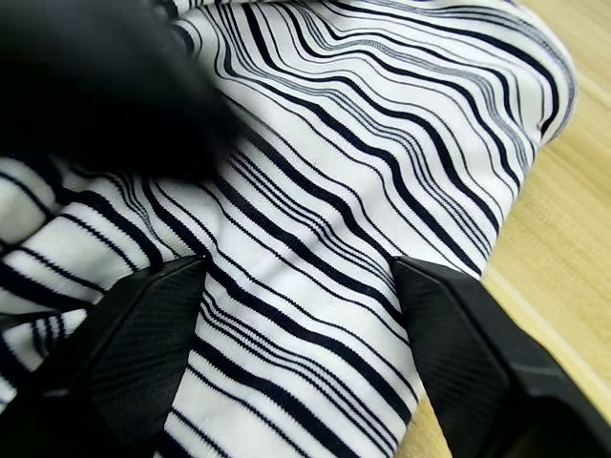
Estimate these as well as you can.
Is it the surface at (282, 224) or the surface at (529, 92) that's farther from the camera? surface at (529, 92)
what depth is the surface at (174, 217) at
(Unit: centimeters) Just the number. 9.8
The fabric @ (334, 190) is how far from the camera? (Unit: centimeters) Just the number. 10.3
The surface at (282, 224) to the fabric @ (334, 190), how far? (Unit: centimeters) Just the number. 2.3
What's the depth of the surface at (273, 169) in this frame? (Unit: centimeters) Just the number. 10.2
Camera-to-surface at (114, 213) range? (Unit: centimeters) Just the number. 9.2
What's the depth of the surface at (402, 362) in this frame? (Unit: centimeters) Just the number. 8.8
